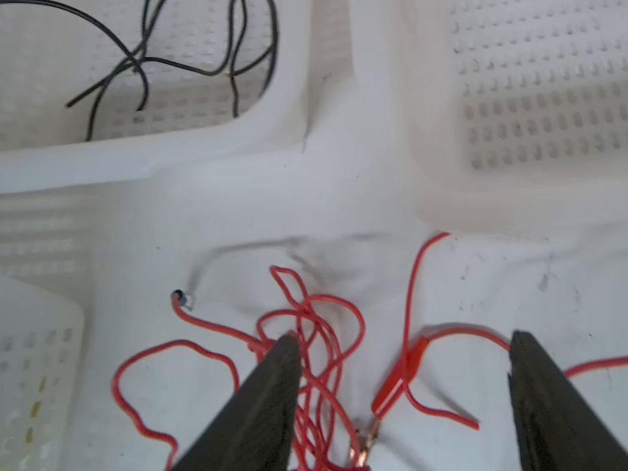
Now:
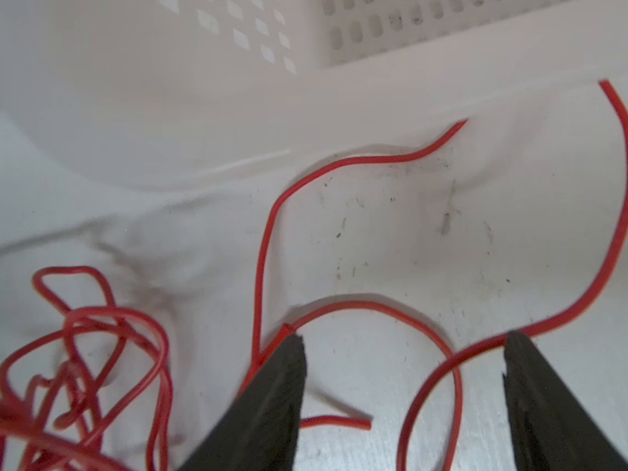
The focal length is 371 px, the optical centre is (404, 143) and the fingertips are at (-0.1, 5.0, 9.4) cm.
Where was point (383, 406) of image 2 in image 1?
[489, 414]
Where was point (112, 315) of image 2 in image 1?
[324, 304]
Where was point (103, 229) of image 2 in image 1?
[297, 245]
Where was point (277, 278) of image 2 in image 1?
[416, 301]
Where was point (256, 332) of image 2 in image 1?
[405, 339]
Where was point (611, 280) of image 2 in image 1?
out of view
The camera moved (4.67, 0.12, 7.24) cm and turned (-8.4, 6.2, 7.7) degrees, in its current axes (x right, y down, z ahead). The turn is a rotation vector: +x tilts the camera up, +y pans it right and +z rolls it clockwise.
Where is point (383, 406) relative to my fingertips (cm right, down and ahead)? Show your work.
In image 1: (489, 414)
Lens distortion: small
With the camera's turn undone = (489, 414) rotated by (8.4, -6.2, -7.7) degrees = (470, 324)
Shift in x = 470 − 383 = 87 px
Pixels from centre = 470 − 404 = 66 px
Depth = (focal length × move right − pixels from centre × move ahead) ÷ shift = (371 × 4.67 − 66 × 7.24) ÷ 87 = (1732.57 − 477.84) ÷ 87 = 1254.73 ÷ 87 = 14.4 cm
Right of the camera ≈ -0.8 cm
Down from the camera ≈ 9.6 cm
Offset = (right, down, depth) − fingertips = (-0.8, 9.6, 14.4) − (-0.1, 5.0, 9.4) = (-0.7, 4.6, 5.0) cm
Is that point where the fingertips would close? no
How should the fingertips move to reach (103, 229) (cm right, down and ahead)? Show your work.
In image 1: (297, 245)
Lens distortion: small
With the camera's turn undone = (297, 245) rotated by (8.4, -6.2, -7.7) degrees = (268, 207)
Shift in x = 268 − 103 = 165 px
Pixels from centre = 268 − 404 = -136 px
Depth = (focal length × move right − pixels from centre × move ahead) ÷ shift = (371 × 4.67 − (-136) × 7.24) ÷ 165 = (1732.57 − (-984.64)) ÷ 165 = 2717.21 ÷ 165 = 16.5 cm
Right of the camera ≈ -13.5 cm
Down from the camera ≈ 3.6 cm
Offset = (right, down, depth) − fingertips = (-13.5, 3.6, 16.5) − (-0.1, 5.0, 9.4) = (-13.4, -1.4, 7.1) cm
Is that point where the fingertips would close? no
